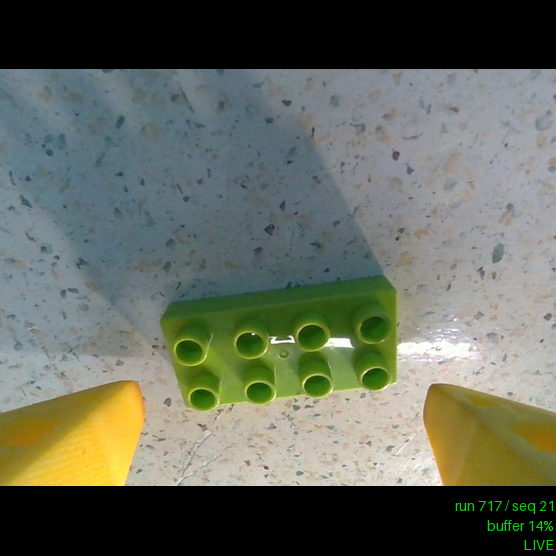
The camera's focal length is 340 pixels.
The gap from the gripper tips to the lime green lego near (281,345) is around 1.6 cm.
